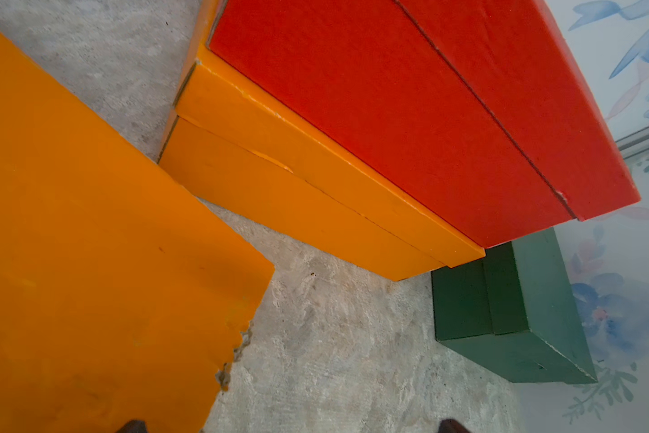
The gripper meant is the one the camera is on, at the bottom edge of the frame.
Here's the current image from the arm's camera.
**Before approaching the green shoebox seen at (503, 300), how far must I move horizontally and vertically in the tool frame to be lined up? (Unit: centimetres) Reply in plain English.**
It's 26.7 cm right and 13.0 cm down.

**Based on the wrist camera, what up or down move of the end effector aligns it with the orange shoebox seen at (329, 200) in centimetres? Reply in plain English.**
Around 1.1 cm up, I think.

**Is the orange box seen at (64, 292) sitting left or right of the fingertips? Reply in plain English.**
Easy: left.

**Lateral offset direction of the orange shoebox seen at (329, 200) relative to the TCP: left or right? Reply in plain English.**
Confirmed: right.

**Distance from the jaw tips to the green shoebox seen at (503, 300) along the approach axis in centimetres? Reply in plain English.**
26.0 cm more.

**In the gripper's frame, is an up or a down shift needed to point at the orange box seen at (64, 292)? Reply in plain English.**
You'd move up.

